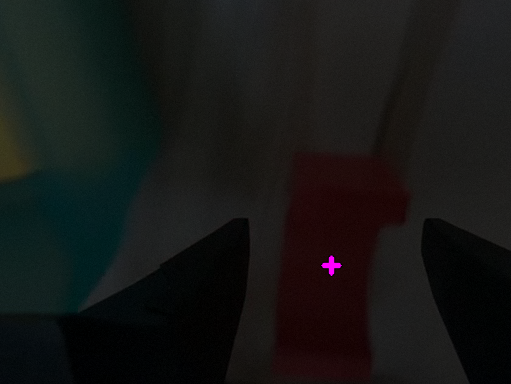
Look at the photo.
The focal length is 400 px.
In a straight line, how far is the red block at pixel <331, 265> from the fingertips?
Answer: 0.3 inches.
